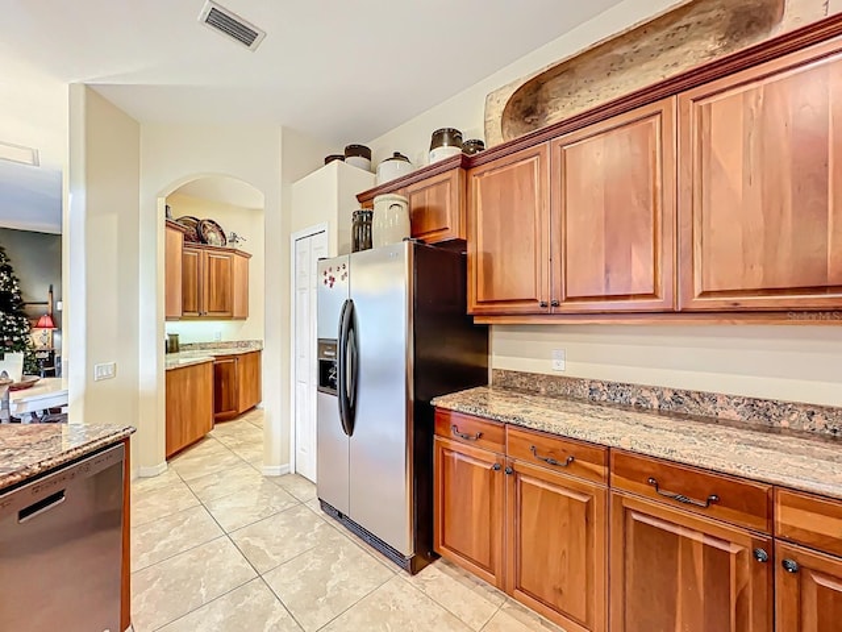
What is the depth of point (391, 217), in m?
2.430
